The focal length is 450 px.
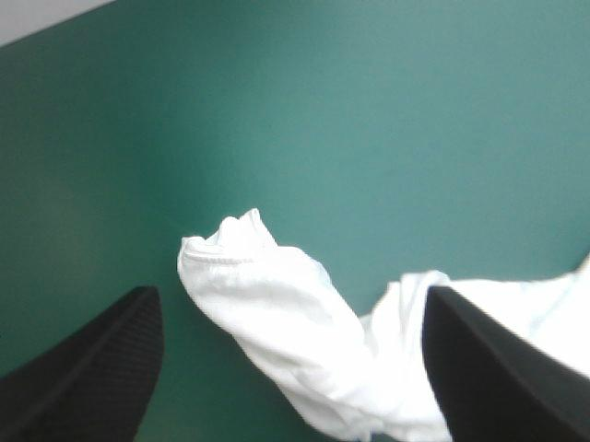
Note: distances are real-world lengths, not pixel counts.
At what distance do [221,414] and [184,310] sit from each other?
0.076 meters

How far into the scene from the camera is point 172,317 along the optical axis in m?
0.338

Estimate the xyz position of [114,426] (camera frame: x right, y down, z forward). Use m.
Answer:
(-0.035, 0.046, 0.092)

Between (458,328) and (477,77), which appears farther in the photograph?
(477,77)

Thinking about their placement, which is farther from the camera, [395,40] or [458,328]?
[395,40]

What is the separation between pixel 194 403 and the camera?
1.045ft

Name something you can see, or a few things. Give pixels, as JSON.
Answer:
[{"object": "sleeve", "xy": [277, 314]}]

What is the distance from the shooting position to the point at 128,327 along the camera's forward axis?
97 millimetres

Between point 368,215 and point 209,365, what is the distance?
6.20 inches

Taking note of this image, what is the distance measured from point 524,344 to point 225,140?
0.314 metres

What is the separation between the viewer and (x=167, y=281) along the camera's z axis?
34.7 centimetres

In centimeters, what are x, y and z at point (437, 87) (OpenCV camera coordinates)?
(11.7, -8.9, 36.8)

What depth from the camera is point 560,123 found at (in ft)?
1.140

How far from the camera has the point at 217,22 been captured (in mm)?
411

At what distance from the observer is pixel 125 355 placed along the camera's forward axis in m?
0.097

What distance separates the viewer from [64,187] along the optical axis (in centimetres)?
38.0

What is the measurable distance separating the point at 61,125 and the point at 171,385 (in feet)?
0.780

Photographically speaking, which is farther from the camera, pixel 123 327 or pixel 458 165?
pixel 458 165
